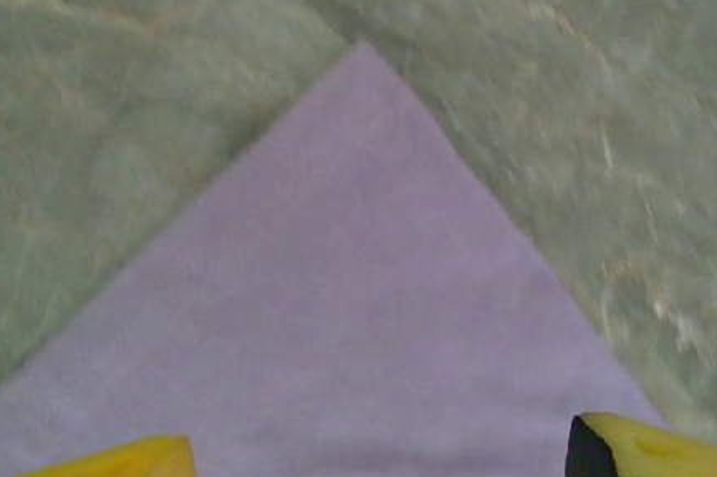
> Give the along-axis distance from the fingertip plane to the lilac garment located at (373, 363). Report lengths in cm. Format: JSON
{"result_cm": 8.0}
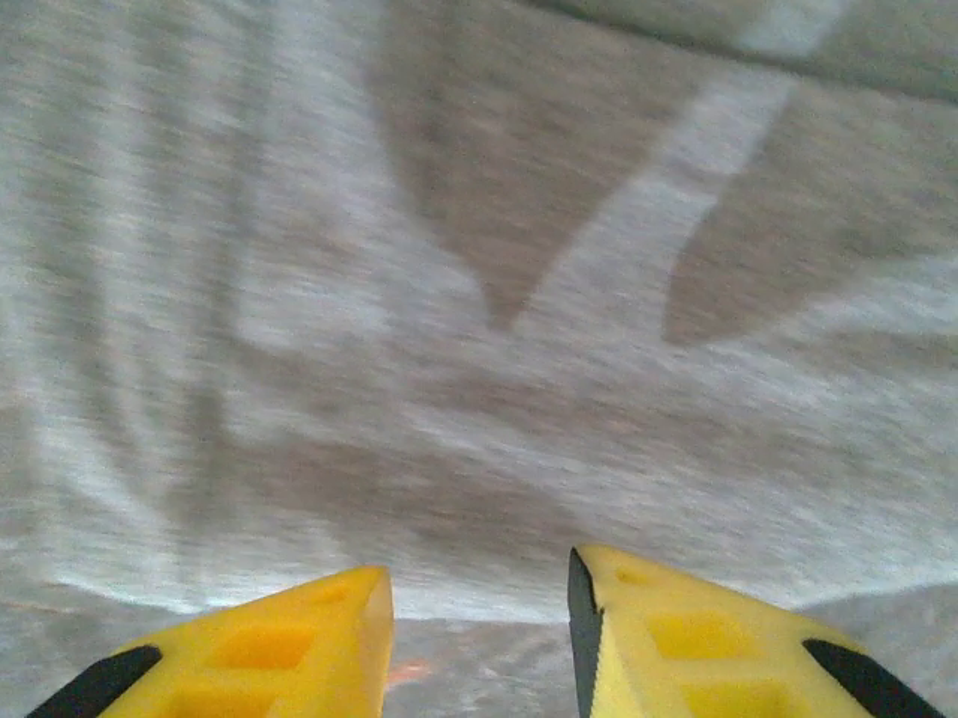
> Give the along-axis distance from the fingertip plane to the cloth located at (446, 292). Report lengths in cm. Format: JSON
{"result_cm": 6.4}
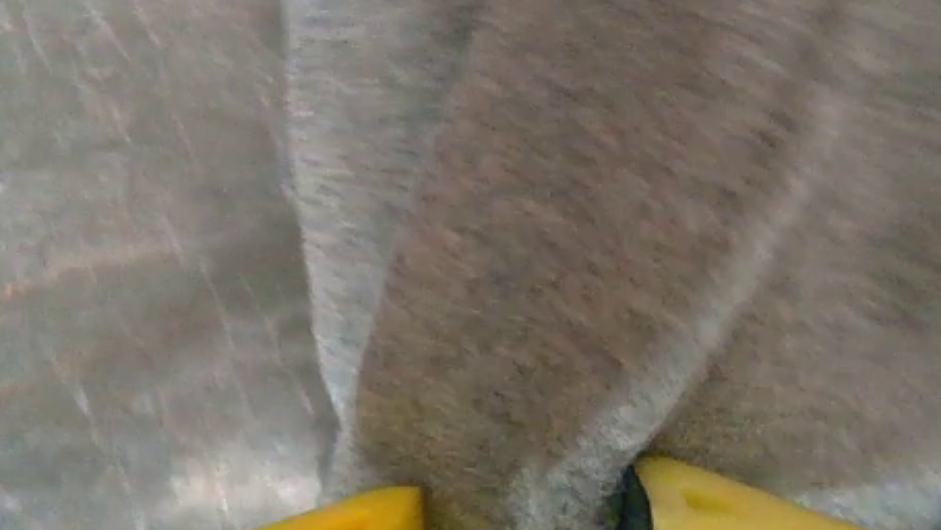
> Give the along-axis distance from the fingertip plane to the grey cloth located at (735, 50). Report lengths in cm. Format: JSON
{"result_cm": 3.4}
